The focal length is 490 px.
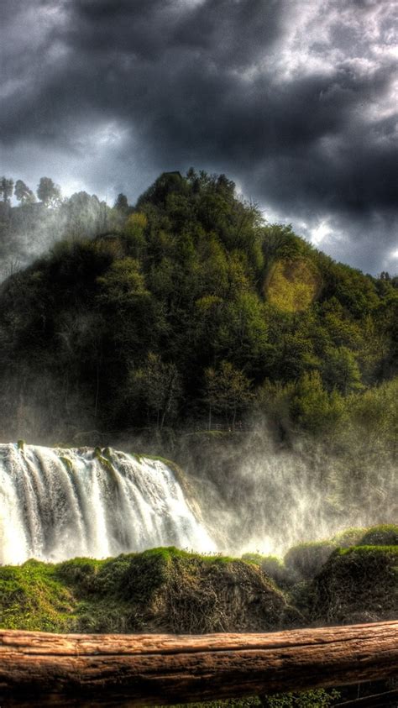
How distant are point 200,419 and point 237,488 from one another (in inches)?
506

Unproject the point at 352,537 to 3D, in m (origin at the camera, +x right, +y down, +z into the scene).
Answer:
(5.29, 6.35, 17.02)

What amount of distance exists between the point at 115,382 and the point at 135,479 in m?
24.9

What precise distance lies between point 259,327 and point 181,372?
892cm

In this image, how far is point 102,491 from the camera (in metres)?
22.5

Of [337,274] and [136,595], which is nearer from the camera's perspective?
[136,595]

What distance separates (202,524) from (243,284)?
117ft

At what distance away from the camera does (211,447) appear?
33.2m

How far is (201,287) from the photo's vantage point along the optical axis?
54906 millimetres

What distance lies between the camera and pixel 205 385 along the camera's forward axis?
4544 centimetres

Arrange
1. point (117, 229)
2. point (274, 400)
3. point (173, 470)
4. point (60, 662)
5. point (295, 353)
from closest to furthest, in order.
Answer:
point (60, 662) < point (173, 470) < point (274, 400) < point (295, 353) < point (117, 229)

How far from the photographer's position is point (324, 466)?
32688 mm

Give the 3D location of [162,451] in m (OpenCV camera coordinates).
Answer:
(-2.60, 6.94, 35.12)

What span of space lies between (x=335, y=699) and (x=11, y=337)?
166 ft

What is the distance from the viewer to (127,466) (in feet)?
80.7

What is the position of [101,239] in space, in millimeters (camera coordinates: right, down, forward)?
(-11582, -13521, 58375)

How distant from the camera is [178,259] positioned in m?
59.2

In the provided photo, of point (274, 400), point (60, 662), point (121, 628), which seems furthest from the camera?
point (274, 400)

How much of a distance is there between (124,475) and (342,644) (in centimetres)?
2184

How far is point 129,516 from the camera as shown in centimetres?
2233

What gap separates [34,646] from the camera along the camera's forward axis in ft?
8.19

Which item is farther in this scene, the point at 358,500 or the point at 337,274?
the point at 337,274

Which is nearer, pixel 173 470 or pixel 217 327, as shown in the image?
pixel 173 470
